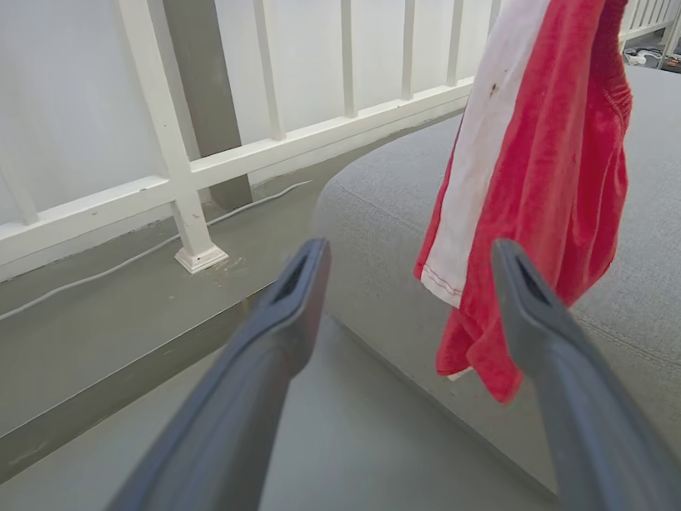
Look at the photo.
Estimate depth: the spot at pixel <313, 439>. It's roughly 0.616 meters from the lens.
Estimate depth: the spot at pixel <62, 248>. It's roughly 0.858 meters from the lens.
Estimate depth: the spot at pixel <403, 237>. It's roughly 0.478 meters from the lens.
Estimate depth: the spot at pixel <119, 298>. It's roughly 0.756 meters from the lens.
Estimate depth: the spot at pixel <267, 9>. It's roughly 0.677 meters from the lens.
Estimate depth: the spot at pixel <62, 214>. It's roughly 0.624 meters from the lens.
